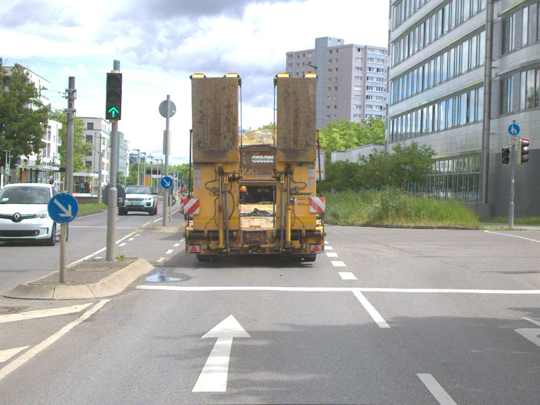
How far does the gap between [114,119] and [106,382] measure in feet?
37.4

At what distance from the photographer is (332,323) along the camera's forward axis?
12806mm

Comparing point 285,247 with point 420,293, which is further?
point 285,247

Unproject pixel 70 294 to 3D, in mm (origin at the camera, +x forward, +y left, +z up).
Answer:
(14926, 2574, -1177)

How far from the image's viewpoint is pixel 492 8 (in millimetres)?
68715

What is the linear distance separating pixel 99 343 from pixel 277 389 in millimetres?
3001

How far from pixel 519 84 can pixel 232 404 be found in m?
56.0

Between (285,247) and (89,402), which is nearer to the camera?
(89,402)

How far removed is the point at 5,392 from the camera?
8.46 m

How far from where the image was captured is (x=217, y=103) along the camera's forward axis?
20.3 m

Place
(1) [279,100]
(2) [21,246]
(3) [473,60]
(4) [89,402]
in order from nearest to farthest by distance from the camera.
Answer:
1. (4) [89,402]
2. (1) [279,100]
3. (2) [21,246]
4. (3) [473,60]

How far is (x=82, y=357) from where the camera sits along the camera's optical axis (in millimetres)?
10114

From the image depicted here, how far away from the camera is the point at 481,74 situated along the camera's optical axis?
70.8 meters

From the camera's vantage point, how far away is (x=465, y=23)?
7553 centimetres

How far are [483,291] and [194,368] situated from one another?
827cm

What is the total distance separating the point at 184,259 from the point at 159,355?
1283 cm

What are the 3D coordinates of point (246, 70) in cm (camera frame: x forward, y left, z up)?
(2051, 42, 232)

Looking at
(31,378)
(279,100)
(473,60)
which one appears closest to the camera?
(31,378)

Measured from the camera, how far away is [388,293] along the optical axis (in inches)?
648

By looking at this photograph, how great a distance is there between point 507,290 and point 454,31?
64364 mm

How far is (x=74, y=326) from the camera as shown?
40.7 ft

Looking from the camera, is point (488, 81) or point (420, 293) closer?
point (420, 293)

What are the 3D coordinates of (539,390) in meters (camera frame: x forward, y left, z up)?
(8.79, -2.05, -1.42)
